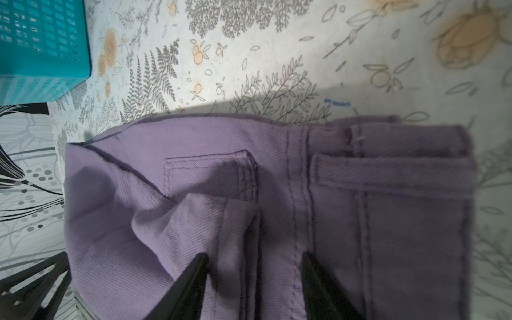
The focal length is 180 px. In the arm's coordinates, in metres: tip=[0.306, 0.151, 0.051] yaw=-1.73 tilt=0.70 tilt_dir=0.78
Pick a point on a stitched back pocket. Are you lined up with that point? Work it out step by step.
Stitched back pocket: at (221, 176)
Going straight down, the gripper lands at: (272, 246)
Gap right in the image ≈ -0.046 m
Gap up in the image ≈ 0.036 m
Image right, in the arm's axes = (cos(yaw), sin(yaw)) = (cos(-1.73), sin(-1.73)) = (-0.159, -0.987)
Image up, in the arm's axes = (-sin(yaw), cos(yaw)) = (0.987, -0.159)
Move = gap right × image right + gap up × image up = -0.046 × (-0.159, -0.987) + 0.036 × (0.987, -0.159) = (0.043, 0.040) m
New position = tip + move = (0.306, 0.151) + (0.043, 0.040) = (0.349, 0.191) m
Distance to move = √(0.043² + 0.040²) = 0.059 m
Lined up (within 0.02 m)? 0.059 ≥ 0.02, so no
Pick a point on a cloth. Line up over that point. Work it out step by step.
Cloth: at (251, 190)
Going straight down, the gripper lands at: (272, 246)
Gap right in the image ≈ -0.018 m
Gap up in the image ≈ 0.030 m
Image right, in the arm's axes = (cos(yaw), sin(yaw)) = (cos(-1.73), sin(-1.73)) = (-0.159, -0.987)
Image up, in the arm's axes = (-sin(yaw), cos(yaw)) = (0.987, -0.159)
Move = gap right × image right + gap up × image up = -0.018 × (-0.159, -0.987) + 0.030 × (0.987, -0.159) = (0.032, 0.013) m
New position = tip + move = (0.306, 0.151) + (0.032, 0.013) = (0.338, 0.164) m
Distance to move = √(0.032² + 0.013²) = 0.035 m
Already lined up (within 0.02 m)? 0.035 ≥ 0.02, so no
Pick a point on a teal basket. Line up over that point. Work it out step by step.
Teal basket: at (45, 61)
Going straight down, the gripper lands at: (272, 246)
Gap right in the image ≈ -0.339 m
Gap up in the image ≈ 0.165 m
Image right, in the arm's axes = (cos(yaw), sin(yaw)) = (cos(-1.73), sin(-1.73)) = (-0.159, -0.987)
Image up, in the arm's axes = (-sin(yaw), cos(yaw)) = (0.987, -0.159)
Move = gap right × image right + gap up × image up = -0.339 × (-0.159, -0.987) + 0.165 × (0.987, -0.159) = (0.217, 0.308) m
New position = tip + move = (0.306, 0.151) + (0.217, 0.308) = (0.523, 0.459) m
Distance to move = √(0.217² + 0.308²) = 0.377 m
Already lined up (within 0.02 m)? 0.377 ≥ 0.02, so no
